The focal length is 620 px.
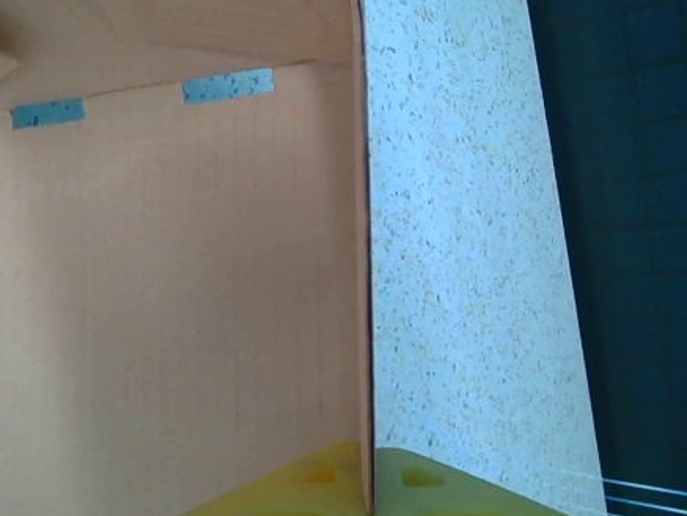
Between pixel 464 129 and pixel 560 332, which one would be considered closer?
pixel 464 129

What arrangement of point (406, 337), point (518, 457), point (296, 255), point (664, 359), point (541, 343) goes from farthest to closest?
1. point (664, 359)
2. point (541, 343)
3. point (518, 457)
4. point (406, 337)
5. point (296, 255)

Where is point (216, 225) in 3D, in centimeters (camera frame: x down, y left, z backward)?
(-0.7, 2.6, -12.6)

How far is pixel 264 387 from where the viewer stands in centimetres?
12.4

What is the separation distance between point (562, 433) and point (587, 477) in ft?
0.229

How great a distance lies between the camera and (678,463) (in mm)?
490

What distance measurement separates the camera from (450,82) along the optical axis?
0.329 m

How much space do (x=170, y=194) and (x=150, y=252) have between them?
0.013 m

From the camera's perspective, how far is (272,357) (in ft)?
0.404

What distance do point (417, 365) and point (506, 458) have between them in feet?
0.389

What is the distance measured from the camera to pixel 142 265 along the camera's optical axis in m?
0.131

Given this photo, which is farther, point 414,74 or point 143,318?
point 414,74

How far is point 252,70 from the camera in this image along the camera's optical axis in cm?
11.8

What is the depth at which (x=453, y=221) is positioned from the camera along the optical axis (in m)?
0.329

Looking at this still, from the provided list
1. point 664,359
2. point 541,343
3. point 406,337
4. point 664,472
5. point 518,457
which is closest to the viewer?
point 406,337

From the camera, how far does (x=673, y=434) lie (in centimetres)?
48.3

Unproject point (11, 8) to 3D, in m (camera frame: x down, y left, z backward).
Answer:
(-0.040, 0.053, -0.098)

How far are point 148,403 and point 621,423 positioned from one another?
18.80 inches

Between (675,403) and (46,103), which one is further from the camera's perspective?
(675,403)

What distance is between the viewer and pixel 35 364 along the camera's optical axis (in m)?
0.138

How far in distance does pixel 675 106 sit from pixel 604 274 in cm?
13.6

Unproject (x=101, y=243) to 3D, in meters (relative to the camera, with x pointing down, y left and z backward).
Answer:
(-0.003, 0.052, -0.135)

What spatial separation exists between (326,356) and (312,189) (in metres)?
0.032
